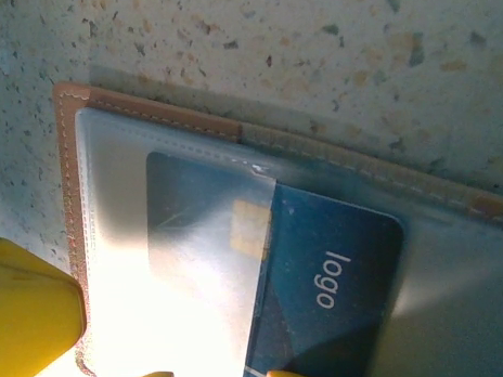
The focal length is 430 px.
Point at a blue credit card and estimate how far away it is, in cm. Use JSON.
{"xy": [332, 262], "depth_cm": 7.5}
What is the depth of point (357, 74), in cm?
7.1
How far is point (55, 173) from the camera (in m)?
0.138
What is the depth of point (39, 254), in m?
0.164
